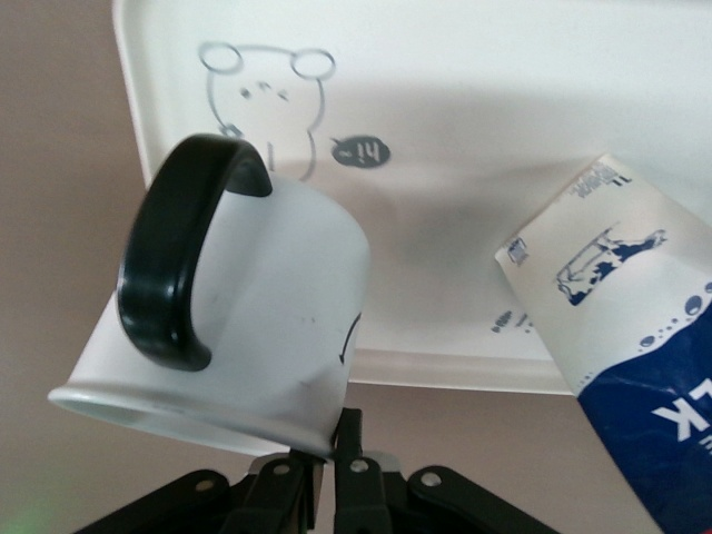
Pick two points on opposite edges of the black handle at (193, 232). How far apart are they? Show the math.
Physical span: about 5.5 cm
Endpoints: (148, 358), (227, 138)
Span in the image = sqrt((227 - 148)^2 + (358 - 138)^2) = 234 px
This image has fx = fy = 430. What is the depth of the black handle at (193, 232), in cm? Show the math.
Distance = focal length * physical span / span in the image = 430 * 5.5 / 234 = 10.1 cm
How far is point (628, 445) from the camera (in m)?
0.127
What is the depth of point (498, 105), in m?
0.198
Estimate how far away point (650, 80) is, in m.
0.190
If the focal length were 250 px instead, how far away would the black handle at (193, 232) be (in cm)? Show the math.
Distance = focal length * physical span / span in the image = 250 * 5.5 / 234 = 5.9 cm
